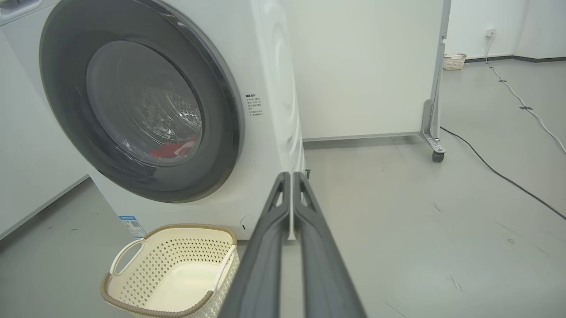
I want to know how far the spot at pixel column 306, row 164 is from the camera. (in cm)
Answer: 107.7 cm
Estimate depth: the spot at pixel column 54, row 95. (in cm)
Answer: 47.5 cm
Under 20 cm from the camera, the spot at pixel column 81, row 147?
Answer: No
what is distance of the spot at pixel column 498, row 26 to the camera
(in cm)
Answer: 204.8 cm
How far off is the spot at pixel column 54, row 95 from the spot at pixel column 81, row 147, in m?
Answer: 0.130 m
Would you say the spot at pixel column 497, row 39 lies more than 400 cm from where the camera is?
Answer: No
